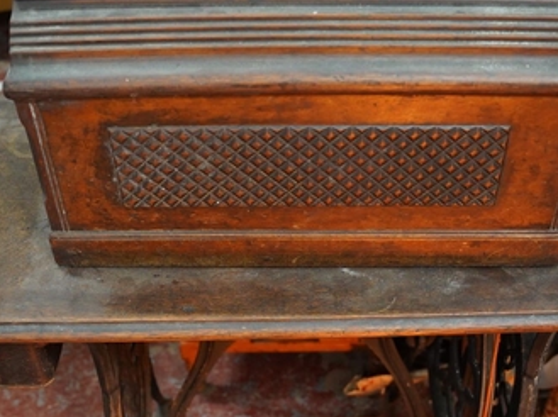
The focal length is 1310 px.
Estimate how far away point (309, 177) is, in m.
1.177
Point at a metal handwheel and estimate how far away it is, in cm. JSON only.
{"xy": [475, 392], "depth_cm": 145.5}
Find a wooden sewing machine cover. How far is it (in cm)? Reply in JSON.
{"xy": [311, 85], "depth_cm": 111.2}
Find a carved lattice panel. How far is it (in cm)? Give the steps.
Pixel: (309, 166)
Endpoints: (116, 166), (502, 163)
Size in pixels = √((502 - 116)² + (166 - 163)²) = 386 px
Real size ≈ 34.4 cm
Distance = focal length · real size / size in pixels = 1310 · 34.4 / 386 = 116.7 cm
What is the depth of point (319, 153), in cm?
116.3
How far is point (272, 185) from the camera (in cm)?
118.2
